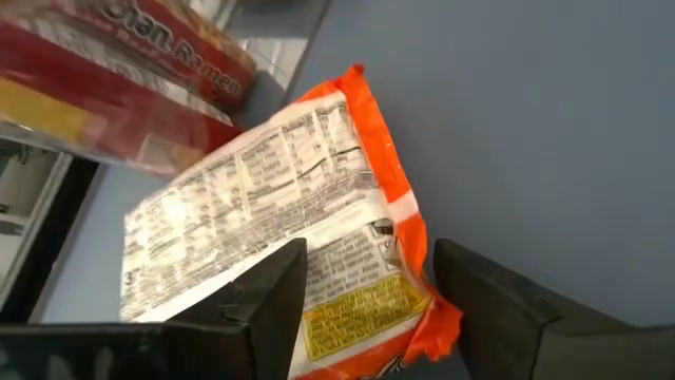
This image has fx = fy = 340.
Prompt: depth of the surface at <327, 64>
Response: Roughly 17.2 cm.

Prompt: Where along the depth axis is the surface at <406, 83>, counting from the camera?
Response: Around 14.6 cm.

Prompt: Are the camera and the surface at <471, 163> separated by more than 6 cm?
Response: Yes

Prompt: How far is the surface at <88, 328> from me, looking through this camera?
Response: 3.5 cm or so.

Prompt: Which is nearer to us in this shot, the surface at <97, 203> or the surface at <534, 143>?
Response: The surface at <534, 143> is closest.

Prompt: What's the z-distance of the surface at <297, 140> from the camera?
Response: I'd estimate 12.5 cm.

